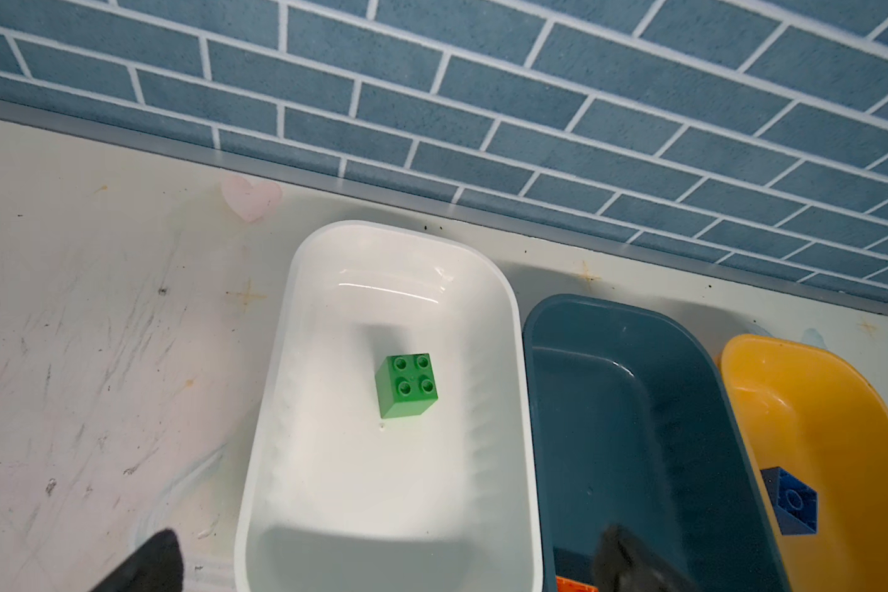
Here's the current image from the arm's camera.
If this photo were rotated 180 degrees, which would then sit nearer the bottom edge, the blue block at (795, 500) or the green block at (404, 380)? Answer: the green block
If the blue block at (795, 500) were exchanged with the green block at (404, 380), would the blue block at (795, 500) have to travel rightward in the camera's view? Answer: no
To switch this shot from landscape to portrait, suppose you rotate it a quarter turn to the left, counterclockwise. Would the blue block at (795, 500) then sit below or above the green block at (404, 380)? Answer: above
